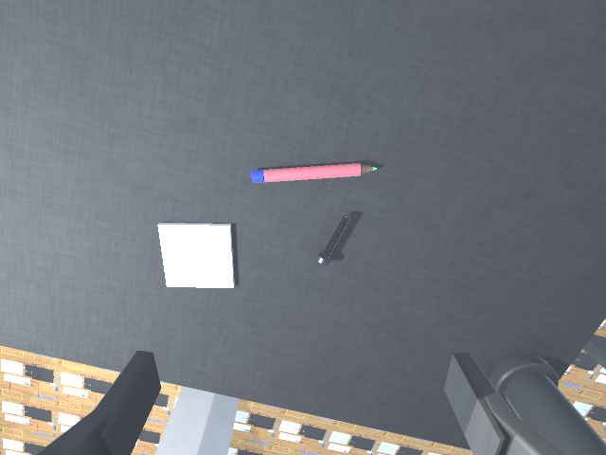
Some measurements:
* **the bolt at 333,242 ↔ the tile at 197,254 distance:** 0.17 m
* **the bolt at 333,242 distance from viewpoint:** 0.40 m
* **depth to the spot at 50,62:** 0.34 m
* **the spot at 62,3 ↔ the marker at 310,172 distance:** 0.29 m
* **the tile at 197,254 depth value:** 0.42 m
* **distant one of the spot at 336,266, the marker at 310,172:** the spot at 336,266
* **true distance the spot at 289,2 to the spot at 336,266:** 0.29 m
